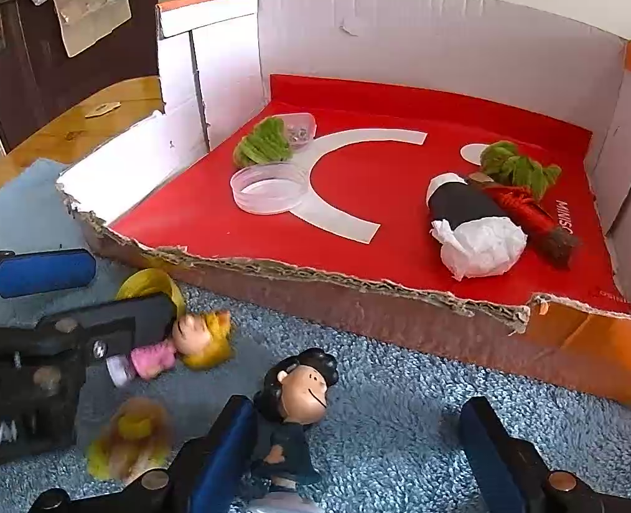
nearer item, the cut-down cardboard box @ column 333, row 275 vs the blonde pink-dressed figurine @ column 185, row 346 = cut-down cardboard box
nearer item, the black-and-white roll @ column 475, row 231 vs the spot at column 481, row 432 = spot at column 481, row 432
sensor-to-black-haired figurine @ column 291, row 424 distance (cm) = 10.4
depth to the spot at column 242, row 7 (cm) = 24.5
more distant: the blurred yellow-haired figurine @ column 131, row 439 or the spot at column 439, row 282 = spot at column 439, row 282
